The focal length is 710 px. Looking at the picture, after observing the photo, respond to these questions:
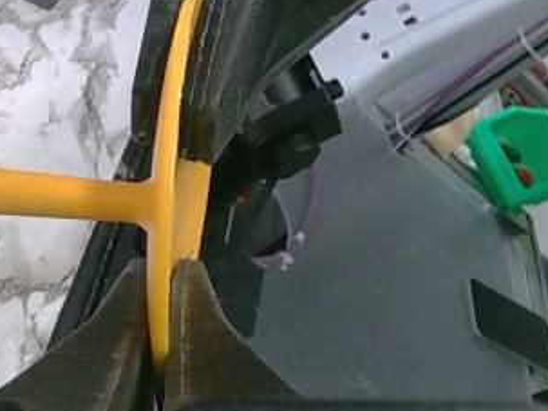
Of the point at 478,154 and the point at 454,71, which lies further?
the point at 478,154

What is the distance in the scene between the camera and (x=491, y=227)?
3.080ft

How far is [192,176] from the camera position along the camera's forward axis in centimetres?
13.3

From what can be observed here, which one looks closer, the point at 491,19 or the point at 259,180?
the point at 491,19

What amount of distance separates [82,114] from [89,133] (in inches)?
0.60

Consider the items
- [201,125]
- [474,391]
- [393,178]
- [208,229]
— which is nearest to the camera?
[201,125]

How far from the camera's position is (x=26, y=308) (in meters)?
0.411

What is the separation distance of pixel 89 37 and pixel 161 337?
0.504 m

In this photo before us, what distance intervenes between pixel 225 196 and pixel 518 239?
570 mm

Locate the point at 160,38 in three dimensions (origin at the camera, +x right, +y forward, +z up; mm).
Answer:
(-20, 123, 29)

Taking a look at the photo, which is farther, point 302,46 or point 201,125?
point 302,46

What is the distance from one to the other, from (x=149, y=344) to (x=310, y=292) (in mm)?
504

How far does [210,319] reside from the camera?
0.357 feet

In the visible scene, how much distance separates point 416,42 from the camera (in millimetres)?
465

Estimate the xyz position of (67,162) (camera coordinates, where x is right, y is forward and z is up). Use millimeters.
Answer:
(-146, 488, 31)

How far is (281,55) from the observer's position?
0.516ft

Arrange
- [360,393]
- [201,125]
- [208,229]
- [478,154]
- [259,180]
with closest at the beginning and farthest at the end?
[201,125], [259,180], [208,229], [360,393], [478,154]

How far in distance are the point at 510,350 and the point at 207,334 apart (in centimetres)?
76.2

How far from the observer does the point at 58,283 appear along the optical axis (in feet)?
1.431

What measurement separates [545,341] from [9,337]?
0.670 metres

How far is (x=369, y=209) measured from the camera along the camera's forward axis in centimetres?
74.7

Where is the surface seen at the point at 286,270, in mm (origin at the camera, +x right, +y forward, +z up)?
(9, 603, -54)

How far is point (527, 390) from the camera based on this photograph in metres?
0.795
